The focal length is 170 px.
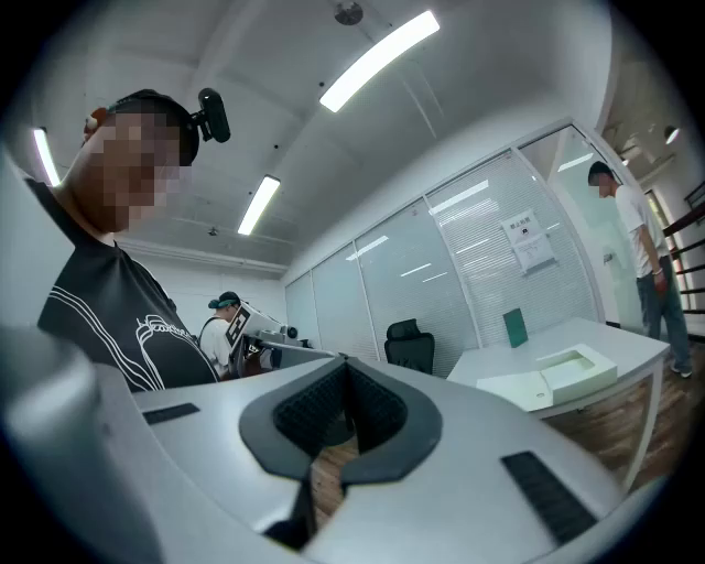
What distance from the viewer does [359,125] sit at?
184.5 cm

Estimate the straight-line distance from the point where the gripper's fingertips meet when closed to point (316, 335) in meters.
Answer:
2.738

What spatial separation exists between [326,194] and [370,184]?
101.6cm

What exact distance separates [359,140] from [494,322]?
2795 millimetres

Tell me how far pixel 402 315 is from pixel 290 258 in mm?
2734

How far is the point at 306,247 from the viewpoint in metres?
3.093

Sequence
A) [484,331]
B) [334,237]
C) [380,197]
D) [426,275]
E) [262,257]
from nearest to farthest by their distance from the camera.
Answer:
[484,331]
[426,275]
[380,197]
[334,237]
[262,257]

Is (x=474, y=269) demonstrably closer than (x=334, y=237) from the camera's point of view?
Yes

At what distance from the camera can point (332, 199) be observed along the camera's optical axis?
2748 mm

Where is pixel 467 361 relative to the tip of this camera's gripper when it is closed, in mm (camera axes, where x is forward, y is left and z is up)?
(867, -835, -540)

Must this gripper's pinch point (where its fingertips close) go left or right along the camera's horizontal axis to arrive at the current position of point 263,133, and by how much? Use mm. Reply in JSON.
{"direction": "left", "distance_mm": 1204}

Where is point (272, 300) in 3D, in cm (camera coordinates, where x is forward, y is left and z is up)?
(334.3, 166.3, -46.0)

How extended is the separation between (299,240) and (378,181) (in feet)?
6.500

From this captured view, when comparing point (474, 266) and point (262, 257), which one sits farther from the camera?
point (262, 257)

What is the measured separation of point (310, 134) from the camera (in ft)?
5.956

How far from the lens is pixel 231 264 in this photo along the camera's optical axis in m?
2.779

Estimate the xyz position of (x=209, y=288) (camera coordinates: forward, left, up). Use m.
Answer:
(2.592, 2.652, -0.179)

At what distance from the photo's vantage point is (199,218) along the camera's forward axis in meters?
2.605

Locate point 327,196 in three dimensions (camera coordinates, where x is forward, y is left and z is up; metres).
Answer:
(2.834, 0.421, 1.486)

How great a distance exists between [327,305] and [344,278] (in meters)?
0.529

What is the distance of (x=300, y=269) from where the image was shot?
317.7 centimetres

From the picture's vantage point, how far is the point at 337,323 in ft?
7.688

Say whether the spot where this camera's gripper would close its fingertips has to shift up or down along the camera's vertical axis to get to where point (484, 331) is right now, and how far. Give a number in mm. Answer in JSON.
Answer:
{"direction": "down", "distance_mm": 392}

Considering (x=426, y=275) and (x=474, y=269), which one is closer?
(x=474, y=269)

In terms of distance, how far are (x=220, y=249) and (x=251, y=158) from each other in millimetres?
1855

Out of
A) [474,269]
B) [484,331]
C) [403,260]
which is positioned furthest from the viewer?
[403,260]

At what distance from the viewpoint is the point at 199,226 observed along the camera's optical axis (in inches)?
90.64
